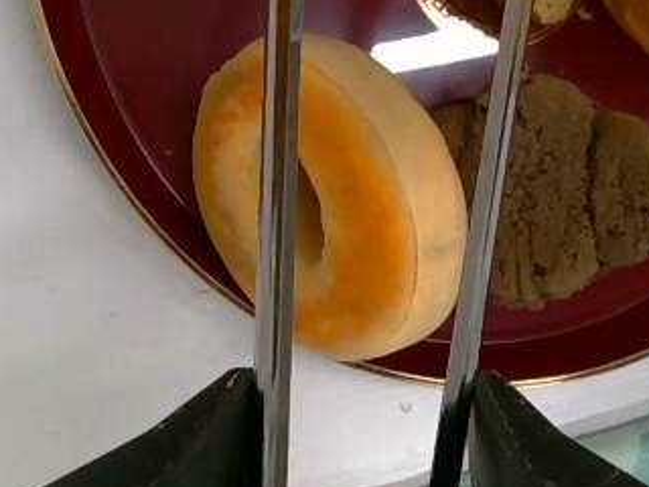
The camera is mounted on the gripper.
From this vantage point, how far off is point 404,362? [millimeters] 264 mm
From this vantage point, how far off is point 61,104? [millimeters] 265 mm
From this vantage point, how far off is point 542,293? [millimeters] 237 mm
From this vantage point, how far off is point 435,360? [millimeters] 268 mm
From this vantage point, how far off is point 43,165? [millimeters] 266 mm
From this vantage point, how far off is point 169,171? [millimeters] 264 mm
